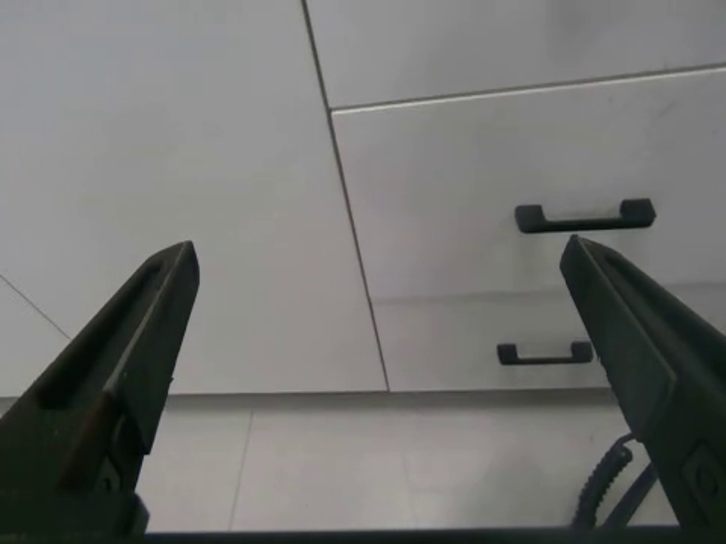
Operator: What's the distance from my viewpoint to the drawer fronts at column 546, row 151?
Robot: 34.7 centimeters
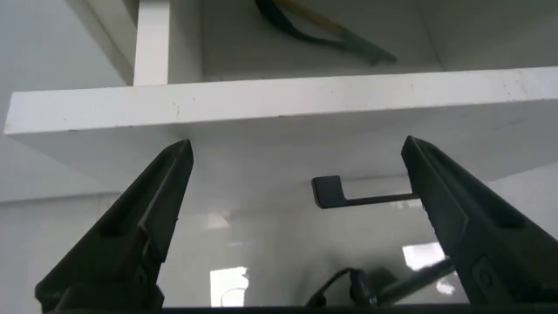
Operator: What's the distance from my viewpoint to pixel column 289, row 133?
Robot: 12.7 centimeters
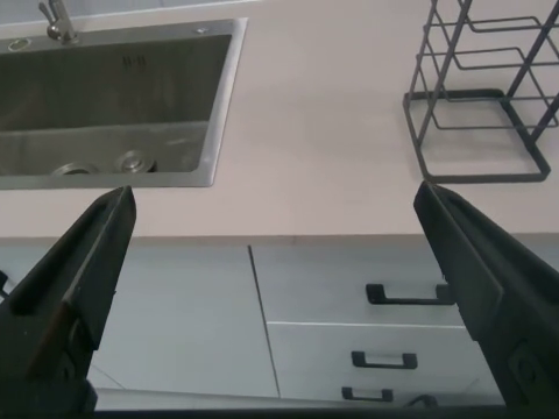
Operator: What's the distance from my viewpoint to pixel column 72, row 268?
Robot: 8.5 centimeters
